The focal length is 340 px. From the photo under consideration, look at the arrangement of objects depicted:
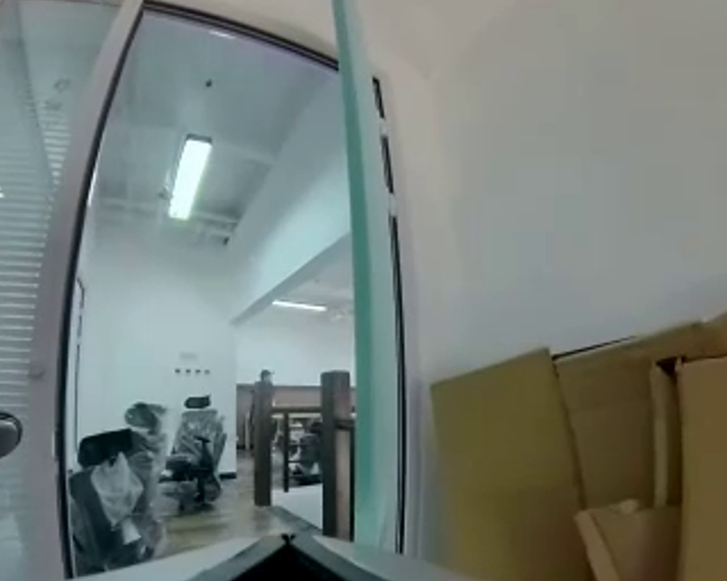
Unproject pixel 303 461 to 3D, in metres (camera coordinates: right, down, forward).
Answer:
(-0.569, 1.702, 3.080)

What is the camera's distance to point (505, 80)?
1.10 meters

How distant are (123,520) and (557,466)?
6.147ft

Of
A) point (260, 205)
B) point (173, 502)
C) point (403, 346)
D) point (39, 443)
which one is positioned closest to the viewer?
point (39, 443)

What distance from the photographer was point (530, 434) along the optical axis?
640 mm

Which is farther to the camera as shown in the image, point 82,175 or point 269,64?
point 269,64

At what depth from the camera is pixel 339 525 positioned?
161.1 centimetres

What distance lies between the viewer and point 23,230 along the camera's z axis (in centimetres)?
48.1

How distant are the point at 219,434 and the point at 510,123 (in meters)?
2.92

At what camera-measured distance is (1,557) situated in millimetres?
270

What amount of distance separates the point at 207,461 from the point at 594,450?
2.78 m

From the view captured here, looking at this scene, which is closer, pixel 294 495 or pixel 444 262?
pixel 444 262

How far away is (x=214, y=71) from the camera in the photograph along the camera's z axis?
2.25 metres

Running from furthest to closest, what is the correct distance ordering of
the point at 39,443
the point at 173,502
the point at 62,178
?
the point at 173,502, the point at 62,178, the point at 39,443

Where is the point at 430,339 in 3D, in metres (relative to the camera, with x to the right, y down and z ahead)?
(0.199, 0.139, 1.012)

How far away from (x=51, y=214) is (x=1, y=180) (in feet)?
0.48

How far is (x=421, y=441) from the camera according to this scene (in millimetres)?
902

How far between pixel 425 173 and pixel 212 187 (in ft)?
9.09

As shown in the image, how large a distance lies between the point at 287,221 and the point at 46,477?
8.226 feet

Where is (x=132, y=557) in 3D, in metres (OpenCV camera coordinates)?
(-1.170, 1.348, 1.155)

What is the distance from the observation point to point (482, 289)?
1026mm

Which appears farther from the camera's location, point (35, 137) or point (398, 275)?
point (398, 275)

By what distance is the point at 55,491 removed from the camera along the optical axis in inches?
14.87
